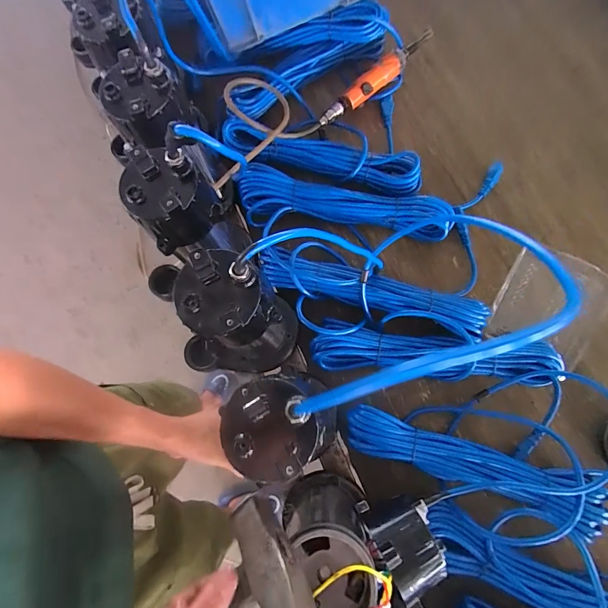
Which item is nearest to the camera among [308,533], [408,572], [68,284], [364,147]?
[308,533]

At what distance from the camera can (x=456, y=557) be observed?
440 millimetres

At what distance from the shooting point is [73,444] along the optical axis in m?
0.399

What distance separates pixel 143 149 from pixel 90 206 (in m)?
1.374

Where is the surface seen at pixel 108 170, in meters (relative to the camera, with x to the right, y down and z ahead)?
(-0.788, -0.540, 1.419)

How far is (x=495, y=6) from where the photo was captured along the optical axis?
0.830m

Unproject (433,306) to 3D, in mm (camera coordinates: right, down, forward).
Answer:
(186, 4, 505)

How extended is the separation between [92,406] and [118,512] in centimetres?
14.0

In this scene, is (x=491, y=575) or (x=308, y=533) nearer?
(x=308, y=533)

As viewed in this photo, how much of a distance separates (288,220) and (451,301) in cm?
30.5

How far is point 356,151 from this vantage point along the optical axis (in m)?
0.579

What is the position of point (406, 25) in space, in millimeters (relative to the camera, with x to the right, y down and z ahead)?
(272, -738, 931)

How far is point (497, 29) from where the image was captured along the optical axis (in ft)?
2.691

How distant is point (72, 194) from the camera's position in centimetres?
149.9

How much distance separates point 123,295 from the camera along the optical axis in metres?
1.434

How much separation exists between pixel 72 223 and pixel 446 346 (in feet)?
5.360

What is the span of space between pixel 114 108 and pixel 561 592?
771 millimetres

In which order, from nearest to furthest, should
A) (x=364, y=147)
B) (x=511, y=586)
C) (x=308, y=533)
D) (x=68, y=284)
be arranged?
(x=308, y=533), (x=511, y=586), (x=364, y=147), (x=68, y=284)

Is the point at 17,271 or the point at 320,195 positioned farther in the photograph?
the point at 17,271

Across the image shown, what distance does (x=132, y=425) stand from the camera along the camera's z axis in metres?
0.402

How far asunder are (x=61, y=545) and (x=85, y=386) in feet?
0.474

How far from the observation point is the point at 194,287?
331mm
